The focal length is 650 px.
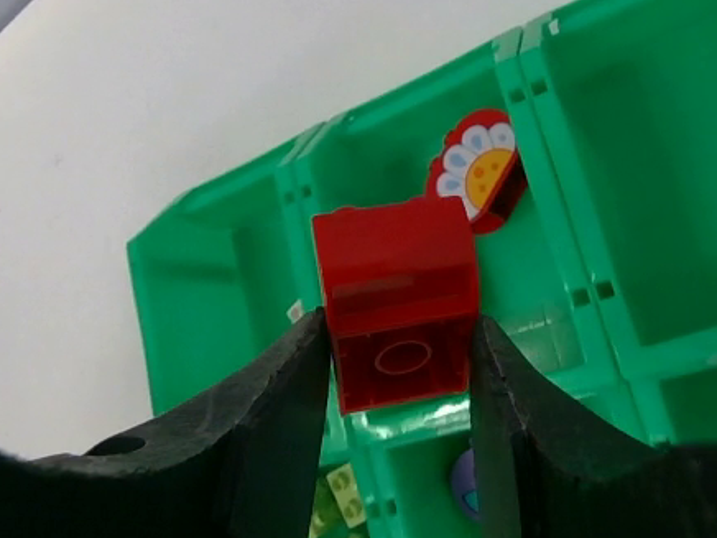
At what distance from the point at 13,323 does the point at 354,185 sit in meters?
0.353

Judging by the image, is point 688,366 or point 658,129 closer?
point 688,366

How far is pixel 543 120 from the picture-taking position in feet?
0.842

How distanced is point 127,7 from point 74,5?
0.062m

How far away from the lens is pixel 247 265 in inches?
16.91

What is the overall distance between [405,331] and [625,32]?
231 mm

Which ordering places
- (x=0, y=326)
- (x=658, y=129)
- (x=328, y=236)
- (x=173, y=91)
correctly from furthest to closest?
(x=0, y=326), (x=173, y=91), (x=658, y=129), (x=328, y=236)

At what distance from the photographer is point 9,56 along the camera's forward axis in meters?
0.569

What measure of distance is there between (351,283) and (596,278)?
0.478 feet

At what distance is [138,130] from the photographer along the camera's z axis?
0.485m

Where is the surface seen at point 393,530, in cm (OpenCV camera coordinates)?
(1.6, 11.3, 28.2)

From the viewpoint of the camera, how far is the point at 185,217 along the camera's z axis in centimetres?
40.8

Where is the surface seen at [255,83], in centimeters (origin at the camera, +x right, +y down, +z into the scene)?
(-6.7, -12.3, 43.1)

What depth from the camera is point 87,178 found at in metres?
0.511

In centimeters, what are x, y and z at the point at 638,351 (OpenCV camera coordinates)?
(10.4, 3.1, 23.1)

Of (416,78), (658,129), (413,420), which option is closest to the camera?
(413,420)

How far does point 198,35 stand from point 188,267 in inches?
6.82

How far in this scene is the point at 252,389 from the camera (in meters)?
0.100

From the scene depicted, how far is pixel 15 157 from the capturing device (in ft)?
1.833

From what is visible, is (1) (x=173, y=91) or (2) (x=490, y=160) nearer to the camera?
(2) (x=490, y=160)

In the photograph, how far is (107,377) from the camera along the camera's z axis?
491 mm

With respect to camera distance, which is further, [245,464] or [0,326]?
[0,326]

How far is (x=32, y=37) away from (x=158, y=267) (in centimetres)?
30.1
